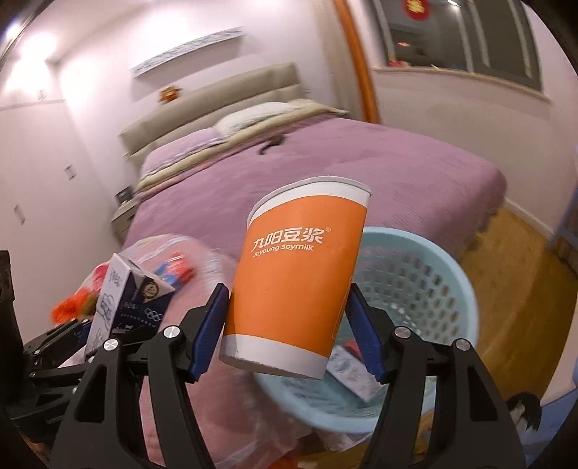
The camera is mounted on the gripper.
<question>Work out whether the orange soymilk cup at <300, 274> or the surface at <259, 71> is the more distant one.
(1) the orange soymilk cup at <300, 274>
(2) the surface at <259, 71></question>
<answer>2</answer>
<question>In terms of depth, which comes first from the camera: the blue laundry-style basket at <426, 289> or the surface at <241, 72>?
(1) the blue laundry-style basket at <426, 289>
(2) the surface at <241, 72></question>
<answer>1</answer>
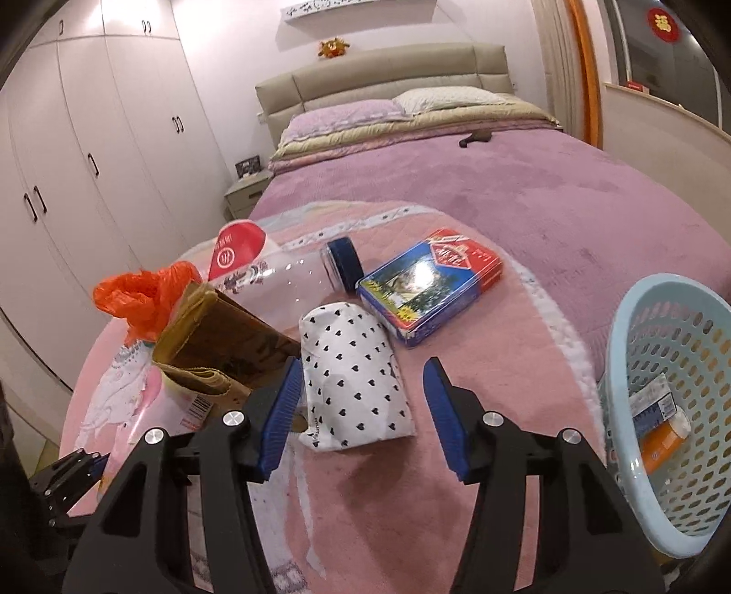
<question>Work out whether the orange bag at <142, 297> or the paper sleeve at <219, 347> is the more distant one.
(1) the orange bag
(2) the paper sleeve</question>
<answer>1</answer>
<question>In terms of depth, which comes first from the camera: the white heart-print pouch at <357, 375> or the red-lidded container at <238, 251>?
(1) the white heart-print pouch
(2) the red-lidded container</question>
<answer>1</answer>
